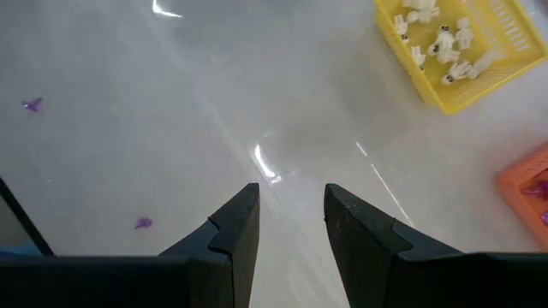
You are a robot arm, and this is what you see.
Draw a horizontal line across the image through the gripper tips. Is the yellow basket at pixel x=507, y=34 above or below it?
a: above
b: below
a
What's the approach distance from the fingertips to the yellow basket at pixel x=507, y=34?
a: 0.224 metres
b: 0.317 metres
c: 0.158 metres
a
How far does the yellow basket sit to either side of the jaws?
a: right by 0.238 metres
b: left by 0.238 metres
a
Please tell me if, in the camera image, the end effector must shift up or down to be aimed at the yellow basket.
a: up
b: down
a
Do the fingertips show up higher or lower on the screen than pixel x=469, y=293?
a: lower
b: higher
b
